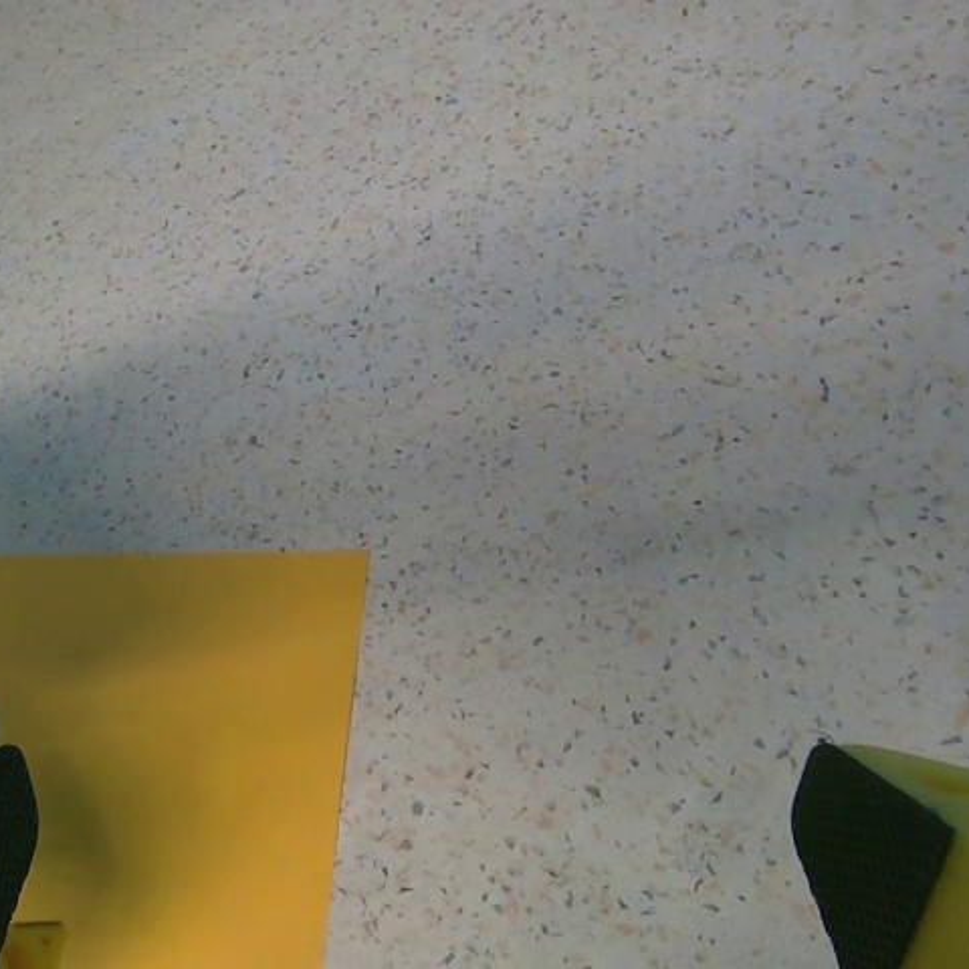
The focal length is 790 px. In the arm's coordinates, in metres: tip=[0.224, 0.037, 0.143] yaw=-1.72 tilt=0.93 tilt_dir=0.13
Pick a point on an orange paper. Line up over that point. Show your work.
Orange paper: at (170, 691)
Going straight down, the gripper lands at: (591, 819)
Offset right in the picture ≈ -0.138 m
Offset up in the picture ≈ 0.043 m
Picture right, in the arm's axes = (cos(yaw), sin(yaw)) = (cos(-1.72), sin(-1.72)) = (-0.149, -0.989)
Picture up, in the arm's axes = (-sin(yaw), cos(yaw)) = (0.989, -0.149)
Move = offset right · picture right + offset up · picture up = -0.138 · (-0.149, -0.989) + 0.043 · (0.989, -0.149) = (0.063, 0.130) m
Target = tip + move = (0.224, 0.037) + (0.063, 0.130) = (0.287, 0.167) m
Distance to move = √(0.063² + 0.130²) = 0.144 m
Lined up to begin with (within 0.02 m)? 0.144 ≥ 0.02, so no
